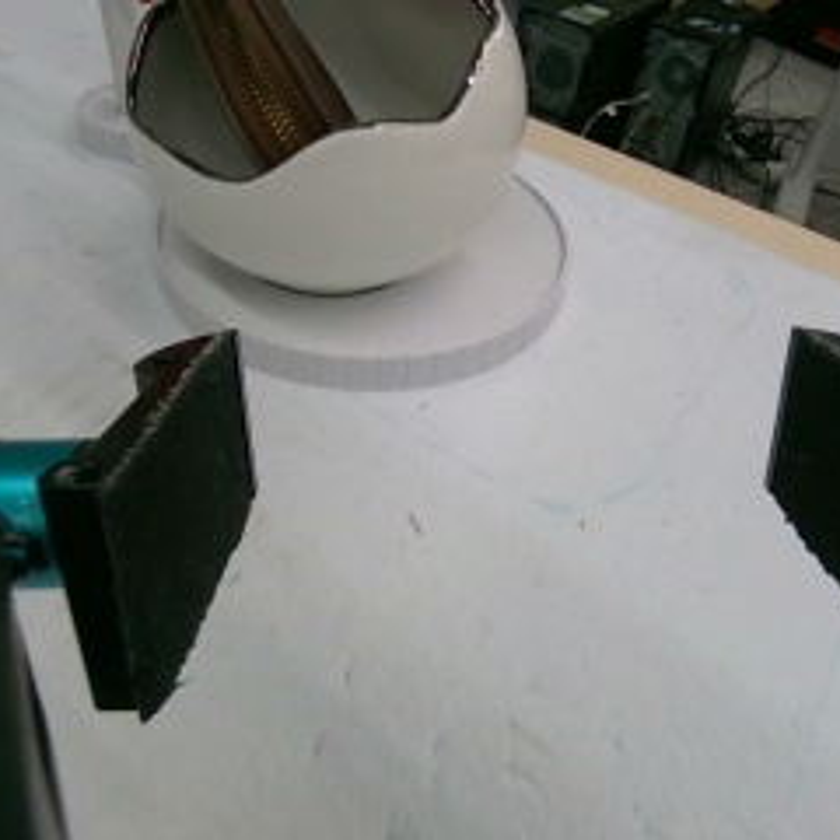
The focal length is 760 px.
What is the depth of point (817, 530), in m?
0.105
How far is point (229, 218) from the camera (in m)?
0.232
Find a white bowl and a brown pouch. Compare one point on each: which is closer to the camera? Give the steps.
White bowl: pixel (334, 222), depth ≈ 22.9 cm
Brown pouch: pixel (285, 96), depth ≈ 27.3 cm
Comparison: 22.9 < 27.3
Closer to the camera: white bowl
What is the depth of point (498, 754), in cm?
18.4
